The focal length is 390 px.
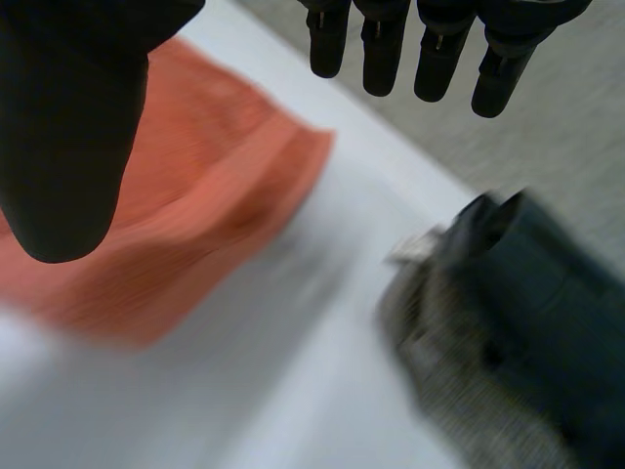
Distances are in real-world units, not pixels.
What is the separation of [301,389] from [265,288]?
66 mm

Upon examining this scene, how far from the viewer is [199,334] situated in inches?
7.99

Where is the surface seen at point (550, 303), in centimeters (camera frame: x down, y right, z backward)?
(3.3, 11.1, -17.6)

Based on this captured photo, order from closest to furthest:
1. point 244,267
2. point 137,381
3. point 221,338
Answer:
point 137,381 < point 221,338 < point 244,267

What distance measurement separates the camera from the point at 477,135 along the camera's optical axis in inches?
21.95

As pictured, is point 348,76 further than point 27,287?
Yes

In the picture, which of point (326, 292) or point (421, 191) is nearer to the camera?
point (326, 292)

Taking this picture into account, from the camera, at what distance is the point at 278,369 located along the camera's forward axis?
216 mm

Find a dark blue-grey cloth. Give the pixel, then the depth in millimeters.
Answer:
[518,332], 180 millimeters

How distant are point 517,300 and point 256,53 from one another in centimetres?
49.6

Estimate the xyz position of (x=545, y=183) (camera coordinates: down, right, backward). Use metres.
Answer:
(-0.070, 0.343, -0.555)

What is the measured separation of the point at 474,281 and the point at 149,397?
6.32 inches

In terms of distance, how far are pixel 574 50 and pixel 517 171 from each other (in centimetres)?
16.5

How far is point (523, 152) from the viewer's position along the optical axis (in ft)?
1.788

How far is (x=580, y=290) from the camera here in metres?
0.181

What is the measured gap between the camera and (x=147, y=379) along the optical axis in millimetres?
175

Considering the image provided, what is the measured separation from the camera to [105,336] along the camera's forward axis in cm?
17.7

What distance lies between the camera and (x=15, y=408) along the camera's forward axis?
144 mm
